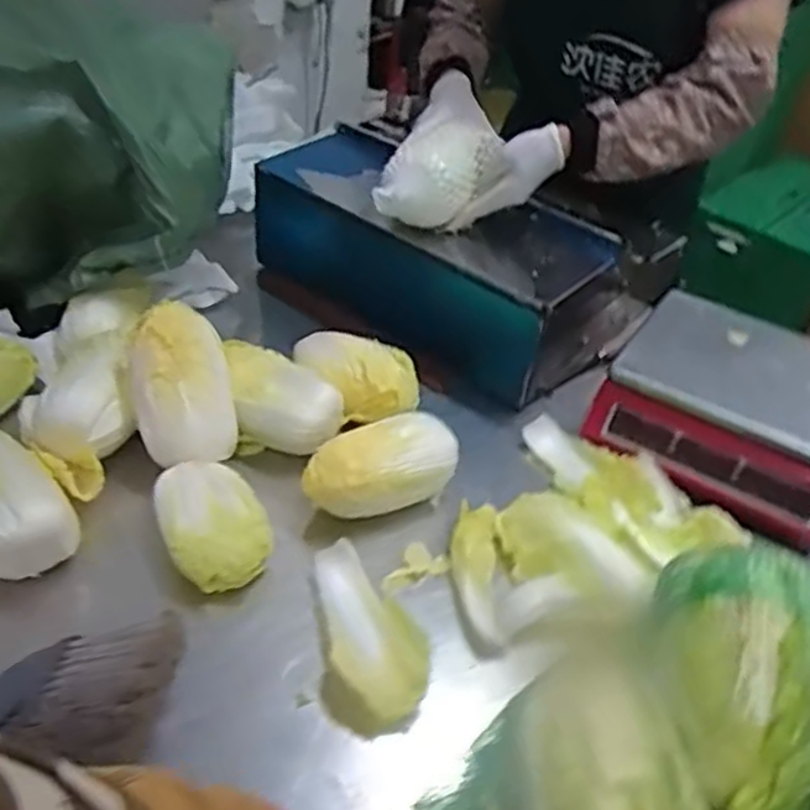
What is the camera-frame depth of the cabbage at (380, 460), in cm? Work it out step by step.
Opposite edges: (303, 491), (458, 442)
True span across the view ~ 17.6 cm
Span in pixels = sqrt((458 - 303)**2 + (491 - 442)**2) = 163 px
Focal length ~ 810 px
Distance = focal length * true span / span in pixels = 810 * 17.6 / 163 = 87.5 cm
